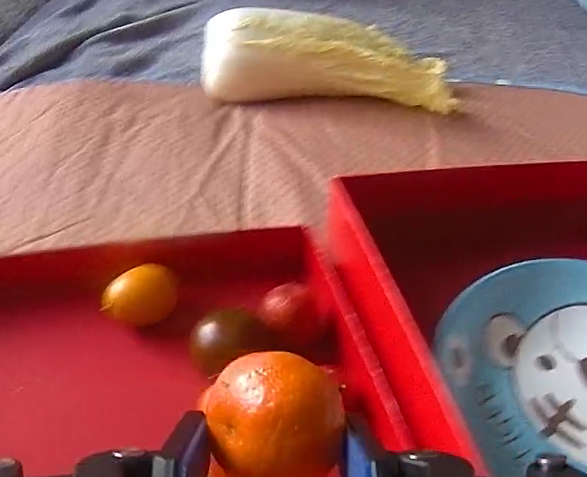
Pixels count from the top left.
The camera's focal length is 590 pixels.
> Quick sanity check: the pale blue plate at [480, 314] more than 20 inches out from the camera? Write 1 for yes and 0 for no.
0
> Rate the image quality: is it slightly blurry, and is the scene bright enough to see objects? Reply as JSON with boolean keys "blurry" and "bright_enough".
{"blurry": true, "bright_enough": true}
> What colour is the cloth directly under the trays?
pinkish brown
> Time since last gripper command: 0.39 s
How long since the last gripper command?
0.39 s
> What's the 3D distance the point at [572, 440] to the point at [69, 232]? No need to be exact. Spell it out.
thirteen inches
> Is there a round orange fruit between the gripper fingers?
Yes, a round orange fruit is between the gripper fingers.
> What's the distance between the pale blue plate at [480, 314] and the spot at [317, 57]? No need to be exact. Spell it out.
eleven inches
